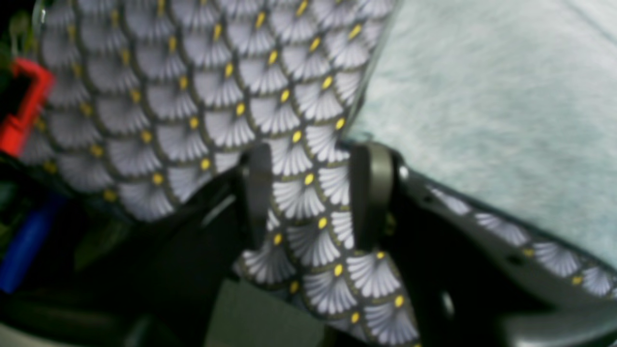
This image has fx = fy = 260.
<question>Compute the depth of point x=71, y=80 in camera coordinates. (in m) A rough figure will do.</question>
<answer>Approx. 0.16 meters</answer>
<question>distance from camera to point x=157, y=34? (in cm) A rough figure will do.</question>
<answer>Approx. 16 centimeters</answer>
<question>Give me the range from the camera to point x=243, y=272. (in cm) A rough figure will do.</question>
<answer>Approx. 15 centimeters</answer>
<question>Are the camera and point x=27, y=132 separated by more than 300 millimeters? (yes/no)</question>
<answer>No</answer>
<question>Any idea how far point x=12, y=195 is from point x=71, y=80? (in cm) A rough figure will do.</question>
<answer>Approx. 9 centimeters</answer>
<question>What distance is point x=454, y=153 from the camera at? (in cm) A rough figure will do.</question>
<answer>Approx. 16 centimeters</answer>
